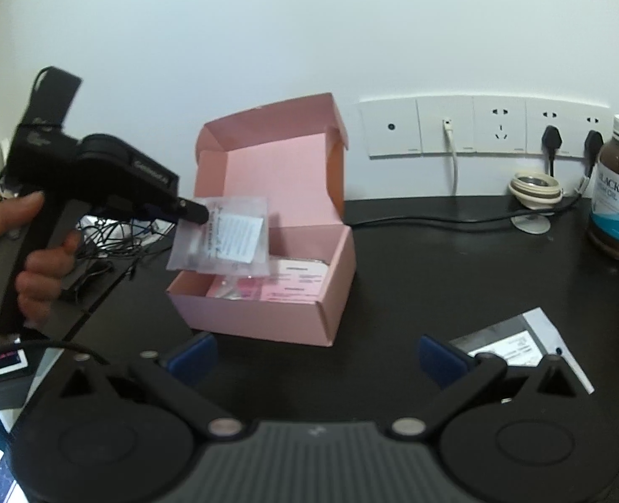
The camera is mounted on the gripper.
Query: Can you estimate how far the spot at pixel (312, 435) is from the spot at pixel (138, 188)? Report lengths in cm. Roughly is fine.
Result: 20cm
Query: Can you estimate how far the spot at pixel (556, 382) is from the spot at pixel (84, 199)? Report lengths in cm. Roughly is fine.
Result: 28cm
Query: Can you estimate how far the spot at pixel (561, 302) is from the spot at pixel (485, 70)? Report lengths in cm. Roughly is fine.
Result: 33cm
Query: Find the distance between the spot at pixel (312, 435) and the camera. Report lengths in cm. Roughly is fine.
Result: 5cm
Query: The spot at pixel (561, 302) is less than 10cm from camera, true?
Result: No
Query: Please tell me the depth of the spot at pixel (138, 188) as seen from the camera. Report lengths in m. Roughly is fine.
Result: 0.19m
